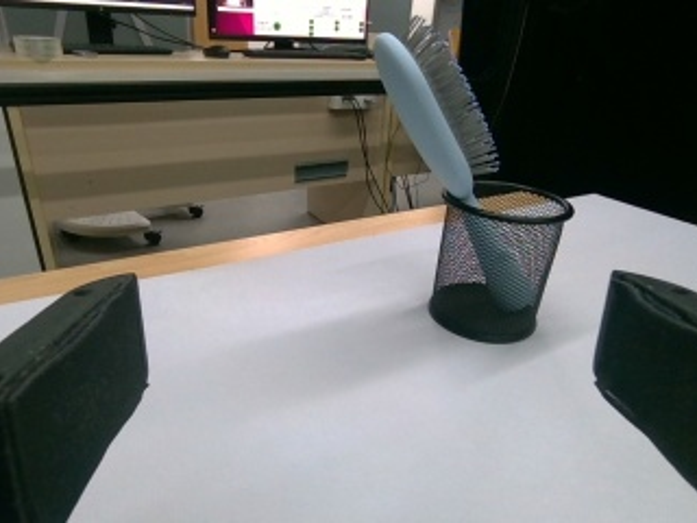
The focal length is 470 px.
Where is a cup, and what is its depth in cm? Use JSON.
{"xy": [502, 234], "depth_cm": 31.1}
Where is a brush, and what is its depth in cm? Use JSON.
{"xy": [428, 90], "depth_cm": 27.3}
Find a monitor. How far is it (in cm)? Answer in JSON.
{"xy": [284, 22], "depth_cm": 172.9}
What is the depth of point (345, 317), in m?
0.371
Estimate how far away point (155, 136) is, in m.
1.370
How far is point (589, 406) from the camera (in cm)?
28.9
